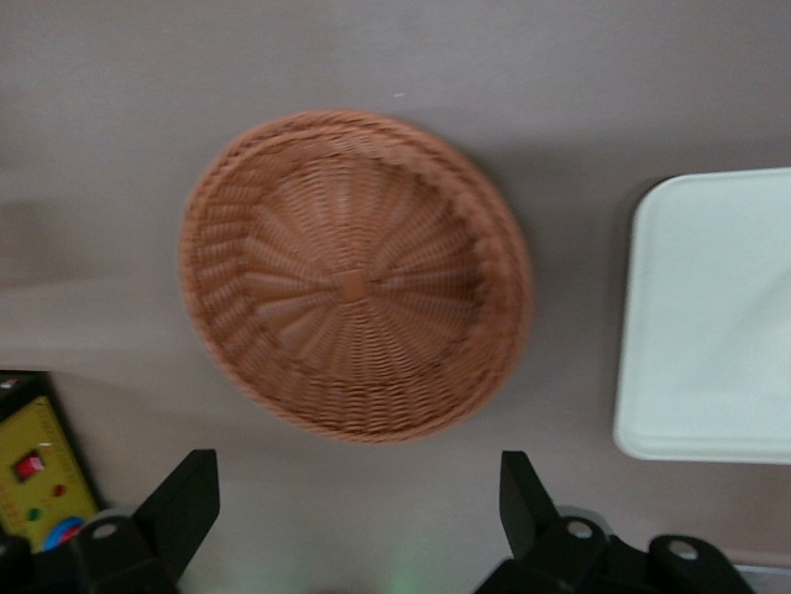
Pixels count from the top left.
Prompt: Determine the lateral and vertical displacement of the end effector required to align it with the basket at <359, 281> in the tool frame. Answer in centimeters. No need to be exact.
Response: 2 centimeters left / 3 centimeters up

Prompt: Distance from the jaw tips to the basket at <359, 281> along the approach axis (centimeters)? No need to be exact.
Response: about 27 centimeters

